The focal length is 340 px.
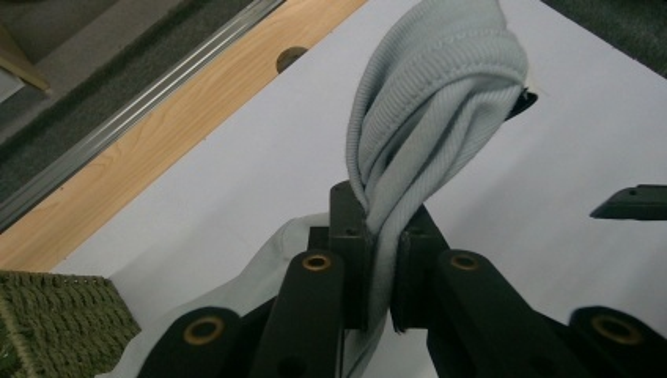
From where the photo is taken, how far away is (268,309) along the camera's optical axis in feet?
0.231

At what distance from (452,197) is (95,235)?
1.265 ft

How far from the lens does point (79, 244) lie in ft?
1.290

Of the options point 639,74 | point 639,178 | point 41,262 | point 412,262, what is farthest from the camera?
point 41,262

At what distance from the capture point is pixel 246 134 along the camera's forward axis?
38.6 cm

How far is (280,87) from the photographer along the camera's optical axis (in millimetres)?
398

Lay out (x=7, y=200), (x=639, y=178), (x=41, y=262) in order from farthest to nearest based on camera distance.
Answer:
(x=7, y=200) > (x=41, y=262) > (x=639, y=178)

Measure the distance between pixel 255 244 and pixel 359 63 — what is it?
234 mm

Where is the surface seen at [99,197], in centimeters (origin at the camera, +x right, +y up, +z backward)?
(-28.1, -1.0, -40.8)

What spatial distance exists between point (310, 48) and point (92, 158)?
1.010 m

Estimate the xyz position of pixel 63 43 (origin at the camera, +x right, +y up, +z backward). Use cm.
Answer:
(-95.2, 51.5, -119.4)

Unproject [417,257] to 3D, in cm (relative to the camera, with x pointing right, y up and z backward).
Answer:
(2.0, -1.6, -8.0)

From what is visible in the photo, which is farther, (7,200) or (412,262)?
(7,200)

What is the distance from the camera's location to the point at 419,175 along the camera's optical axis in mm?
84

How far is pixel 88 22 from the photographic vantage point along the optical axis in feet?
3.959

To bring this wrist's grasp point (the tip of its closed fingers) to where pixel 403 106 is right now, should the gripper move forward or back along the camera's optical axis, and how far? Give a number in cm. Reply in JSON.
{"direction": "back", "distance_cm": 3.3}

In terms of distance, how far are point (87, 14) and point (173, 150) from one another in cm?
120.7

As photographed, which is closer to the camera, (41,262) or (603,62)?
(603,62)

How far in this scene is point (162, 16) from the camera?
3.862 feet

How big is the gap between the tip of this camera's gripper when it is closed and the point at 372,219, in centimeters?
2.6

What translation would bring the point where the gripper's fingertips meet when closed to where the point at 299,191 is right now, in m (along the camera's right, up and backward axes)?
(-0.046, 0.005, -0.248)

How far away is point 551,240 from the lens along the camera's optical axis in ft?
1.051

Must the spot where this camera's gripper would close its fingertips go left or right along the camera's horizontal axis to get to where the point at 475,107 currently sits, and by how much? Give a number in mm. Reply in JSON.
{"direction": "right", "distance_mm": 23}

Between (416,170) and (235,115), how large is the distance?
0.349 metres

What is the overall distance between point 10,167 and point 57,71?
358 millimetres

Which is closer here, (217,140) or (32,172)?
(217,140)

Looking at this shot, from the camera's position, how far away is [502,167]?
345 millimetres
